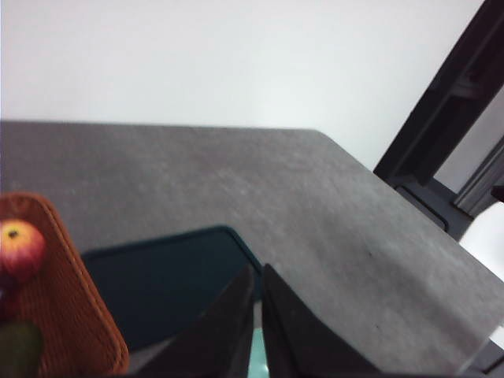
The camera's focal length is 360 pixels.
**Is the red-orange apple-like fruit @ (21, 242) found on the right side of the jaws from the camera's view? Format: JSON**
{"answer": false}

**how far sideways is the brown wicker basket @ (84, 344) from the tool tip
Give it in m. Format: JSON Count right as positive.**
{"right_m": -0.186}

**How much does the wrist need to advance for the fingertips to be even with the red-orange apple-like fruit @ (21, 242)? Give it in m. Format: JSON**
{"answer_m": 0.249}

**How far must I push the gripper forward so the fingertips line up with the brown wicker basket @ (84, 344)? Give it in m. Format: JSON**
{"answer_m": 0.197}

